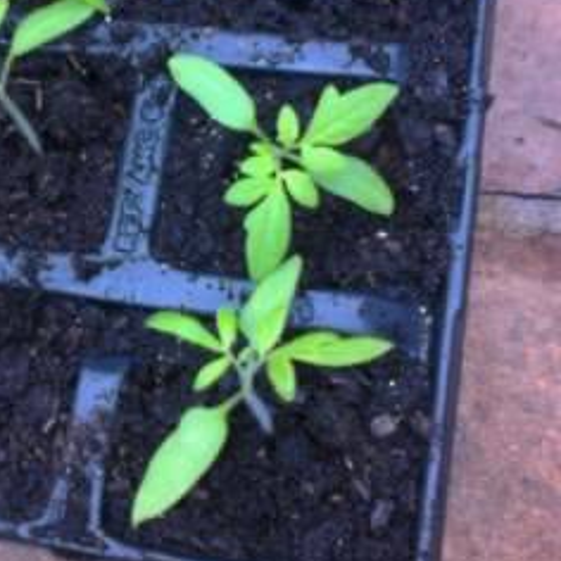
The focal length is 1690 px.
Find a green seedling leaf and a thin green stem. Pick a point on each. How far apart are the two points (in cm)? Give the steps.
Green seedling leaf: pixel (179, 462), depth: about 35.7 cm
Thin green stem: pixel (3, 79), depth: about 40.5 cm
Difference in the image plane: about 9.4 cm
Depth difference = 40.5 - 35.7 = 4.8 cm
Distance = sqrt(difference in the image plane^2 + depth difference^2) = sqrt(9.4^2 + 4.8^2) = 10.6 cm
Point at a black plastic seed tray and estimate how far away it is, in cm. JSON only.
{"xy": [188, 291], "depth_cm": 40.5}
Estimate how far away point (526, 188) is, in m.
0.44
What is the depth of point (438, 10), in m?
0.41
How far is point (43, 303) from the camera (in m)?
0.42
